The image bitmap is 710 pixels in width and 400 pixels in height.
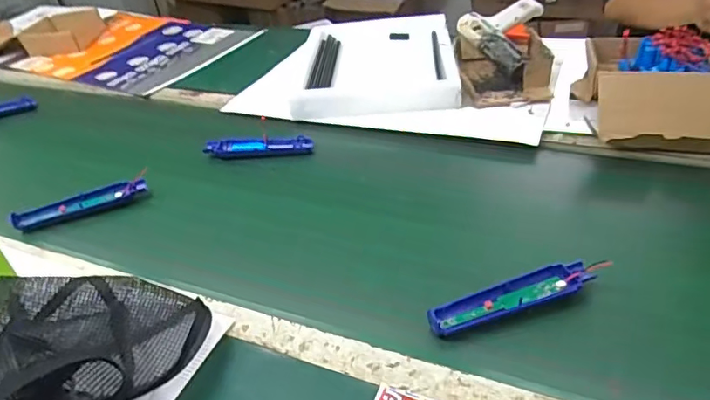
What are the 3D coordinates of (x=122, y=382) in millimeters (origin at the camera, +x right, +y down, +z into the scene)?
(-179, 141, 403)

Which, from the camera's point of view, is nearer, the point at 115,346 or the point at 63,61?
the point at 115,346

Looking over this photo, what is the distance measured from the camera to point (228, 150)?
816 millimetres

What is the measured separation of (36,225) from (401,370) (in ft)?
1.80

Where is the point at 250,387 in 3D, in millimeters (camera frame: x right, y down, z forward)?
(-93, 168, 466)

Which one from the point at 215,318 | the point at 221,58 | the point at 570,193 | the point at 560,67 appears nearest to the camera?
the point at 215,318

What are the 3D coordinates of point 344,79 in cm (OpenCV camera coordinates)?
(-2.0, -22.1, 94.4)

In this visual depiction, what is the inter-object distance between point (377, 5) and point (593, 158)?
2.05m

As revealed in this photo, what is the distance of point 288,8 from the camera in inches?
102.84

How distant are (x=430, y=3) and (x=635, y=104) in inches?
79.34

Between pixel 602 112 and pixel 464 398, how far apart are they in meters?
0.50

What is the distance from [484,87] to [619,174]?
0.29 metres

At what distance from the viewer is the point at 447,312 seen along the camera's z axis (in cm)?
50.4

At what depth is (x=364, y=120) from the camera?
0.84 m

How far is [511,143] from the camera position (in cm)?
76.3

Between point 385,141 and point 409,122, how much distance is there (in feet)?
0.16

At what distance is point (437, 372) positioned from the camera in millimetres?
459

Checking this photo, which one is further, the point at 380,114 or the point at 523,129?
the point at 380,114

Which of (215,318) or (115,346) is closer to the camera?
(115,346)

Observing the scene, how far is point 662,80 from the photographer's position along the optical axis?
2.509 ft

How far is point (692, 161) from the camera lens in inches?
27.11

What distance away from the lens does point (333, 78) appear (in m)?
0.95

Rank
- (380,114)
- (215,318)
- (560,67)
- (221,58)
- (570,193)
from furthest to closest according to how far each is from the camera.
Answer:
(221,58) > (560,67) > (380,114) > (570,193) > (215,318)
